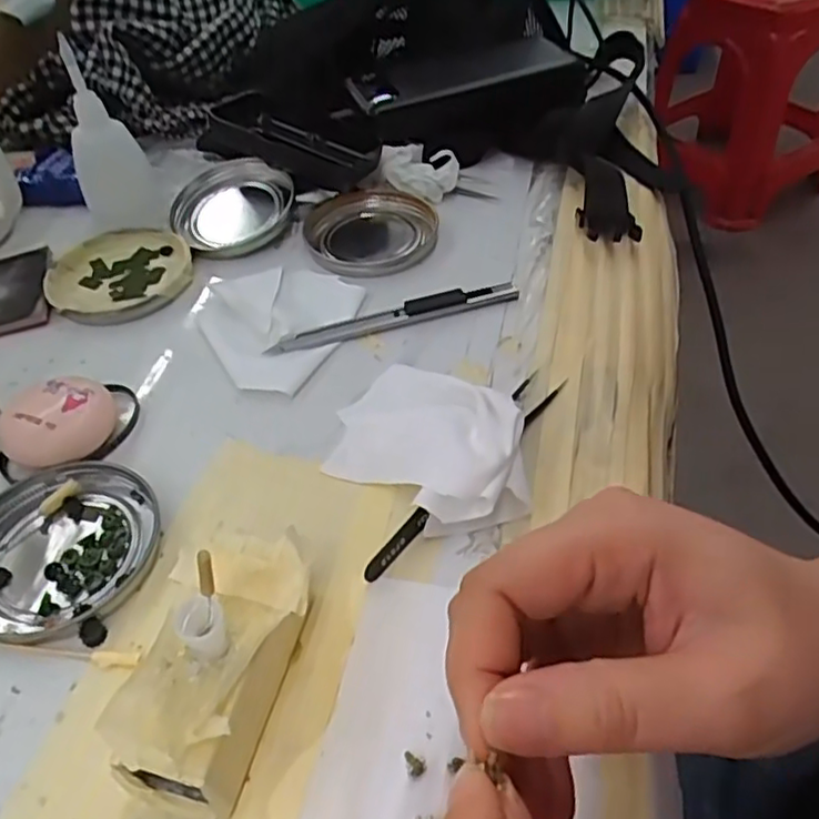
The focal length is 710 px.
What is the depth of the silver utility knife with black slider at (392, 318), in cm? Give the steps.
Edges: (267, 349), (518, 288)
Physical span ≈ 13.3 cm
Span in the image = sqrt((518 - 267)^2 + (349 - 288)^2) = 258 px
Distance from the camera = focal length * physical span / span in the image = 710 * 13.3 / 258 = 36.6 cm
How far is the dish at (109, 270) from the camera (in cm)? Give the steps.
Edges: (43, 290), (192, 264)
Physical span ≈ 8.7 cm
Span in the image = sqrt((192 - 43)^2 + (290 - 264)^2) = 151 px
Distance from the camera = focal length * physical span / span in the image = 710 * 8.7 / 151 = 40.9 cm
